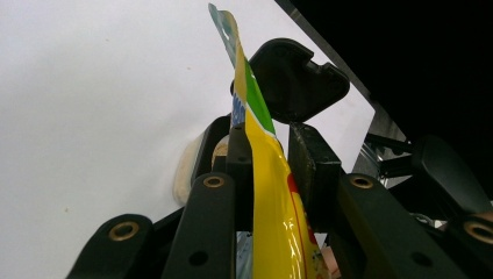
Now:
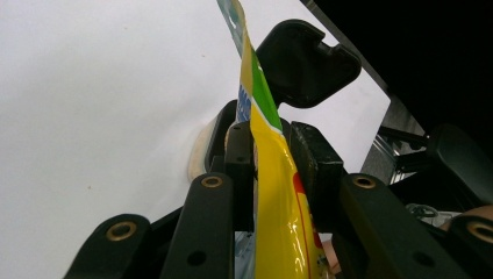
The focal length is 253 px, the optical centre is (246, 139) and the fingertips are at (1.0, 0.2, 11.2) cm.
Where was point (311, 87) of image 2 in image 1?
[299, 104]
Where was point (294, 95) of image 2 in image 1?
[283, 112]
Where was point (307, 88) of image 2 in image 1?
[295, 105]
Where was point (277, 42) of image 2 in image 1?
[265, 60]
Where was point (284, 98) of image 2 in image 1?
[272, 114]
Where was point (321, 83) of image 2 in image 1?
[310, 100]
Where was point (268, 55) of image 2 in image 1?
[256, 71]
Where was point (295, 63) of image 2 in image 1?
[284, 80]
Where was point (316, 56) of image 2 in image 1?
[305, 74]
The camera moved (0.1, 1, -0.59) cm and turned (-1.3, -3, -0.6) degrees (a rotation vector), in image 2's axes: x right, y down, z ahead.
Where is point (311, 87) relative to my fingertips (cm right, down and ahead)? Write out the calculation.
Match in image 1: (299, 104)
Lens distortion: small
With the camera's turn undone = (299, 104) rotated by (1.3, 3, 0.6) degrees = (314, 98)
Parallax in y = 98 - 87 = 11 px
Pixels from centre = 98 - 139 = -41 px
Depth = (focal length * move down - pixels from centre * move ahead) / parallax = (253 * 1 - (-41) * (-0.59)) / 11 = (253 - 24.19) / 11 = 228.81 / 11 = 20.8 cm
Right of the camera = (x - centre x) * depth / focal length = (311 - 246) * 20.8 / 253 = 5.3 cm
Down from the camera = (y - centre y) * depth / focal length = (87 - 139) * 20.8 / 253 = -4.3 cm
From the fingertips = (right, down, depth) - fingertips = (5.3, -4.3, 20.8) - (1.0, 0.2, 11.2) = (4.3, -4.5, 9.6) cm
Between the fingers? no
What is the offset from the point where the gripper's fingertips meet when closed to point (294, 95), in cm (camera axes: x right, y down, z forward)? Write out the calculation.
Match in image 1: (283, 112)
Lens distortion: small
With the camera's turn undone = (283, 112) rotated by (1.3, 3, 0.6) degrees = (297, 106)
Parallax in y = 106 - 95 = 11 px
Pixels from centre = 106 - 139 = -33 px
Depth = (focal length * move down - pixels from centre * move ahead) / parallax = (253 * 1 - (-33) * (-0.59)) / 11 = (253 - 19.47) / 11 = 233.53 / 11 = 21.2 cm
Right of the camera = (x - centre x) * depth / focal length = (294 - 246) * 21.2 / 253 = 4.0 cm
Down from the camera = (y - centre y) * depth / focal length = (95 - 139) * 21.2 / 253 = -3.7 cm
From the fingertips = (right, down, depth) - fingertips = (4.0, -3.7, 21.2) - (1.0, 0.2, 11.2) = (3.0, -3.9, 10.0) cm
Between the fingers? no
